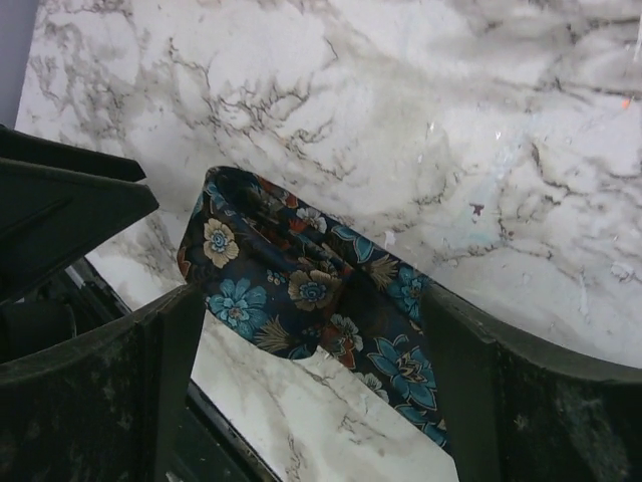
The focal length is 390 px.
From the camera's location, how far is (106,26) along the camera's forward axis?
0.35 meters

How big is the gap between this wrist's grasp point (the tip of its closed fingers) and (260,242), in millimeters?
45

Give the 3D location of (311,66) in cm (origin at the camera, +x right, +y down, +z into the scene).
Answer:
(-0.8, -10.6, 23.4)

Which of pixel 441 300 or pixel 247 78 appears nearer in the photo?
pixel 441 300

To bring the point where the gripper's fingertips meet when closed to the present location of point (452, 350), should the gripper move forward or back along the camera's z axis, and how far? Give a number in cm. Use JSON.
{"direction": "back", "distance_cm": 4.0}

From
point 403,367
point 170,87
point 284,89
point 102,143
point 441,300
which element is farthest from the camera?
point 102,143

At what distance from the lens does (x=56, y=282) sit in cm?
40.3

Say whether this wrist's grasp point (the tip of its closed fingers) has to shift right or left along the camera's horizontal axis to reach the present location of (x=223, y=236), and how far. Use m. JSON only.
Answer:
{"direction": "left", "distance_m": 0.043}

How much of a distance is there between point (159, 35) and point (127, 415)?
313 millimetres

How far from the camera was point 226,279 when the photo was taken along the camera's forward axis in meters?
0.18

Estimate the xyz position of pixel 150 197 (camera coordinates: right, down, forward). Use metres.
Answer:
(-0.084, -0.022, 0.189)

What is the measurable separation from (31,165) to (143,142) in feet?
0.59

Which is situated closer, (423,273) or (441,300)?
(441,300)

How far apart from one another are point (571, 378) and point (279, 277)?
128 mm

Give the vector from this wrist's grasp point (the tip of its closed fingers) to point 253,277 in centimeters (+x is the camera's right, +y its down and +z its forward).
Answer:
(-2.6, -0.4, 2.9)

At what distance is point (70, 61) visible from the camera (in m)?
0.39

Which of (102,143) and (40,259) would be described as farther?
(102,143)

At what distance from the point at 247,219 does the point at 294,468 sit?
0.17m

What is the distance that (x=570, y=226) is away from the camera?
16.6cm

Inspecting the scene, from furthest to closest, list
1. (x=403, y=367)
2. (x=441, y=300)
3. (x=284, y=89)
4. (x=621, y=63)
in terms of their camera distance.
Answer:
(x=284, y=89) > (x=403, y=367) > (x=621, y=63) > (x=441, y=300)

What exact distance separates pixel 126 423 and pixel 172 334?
0.03 m

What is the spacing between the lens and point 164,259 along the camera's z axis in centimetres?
31.7

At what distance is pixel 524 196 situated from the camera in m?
0.17

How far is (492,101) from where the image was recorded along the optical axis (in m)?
0.18

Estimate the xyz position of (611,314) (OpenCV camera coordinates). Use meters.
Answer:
(0.118, 0.029, 0.159)

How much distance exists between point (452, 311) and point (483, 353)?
2.2 centimetres

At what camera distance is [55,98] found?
410 mm
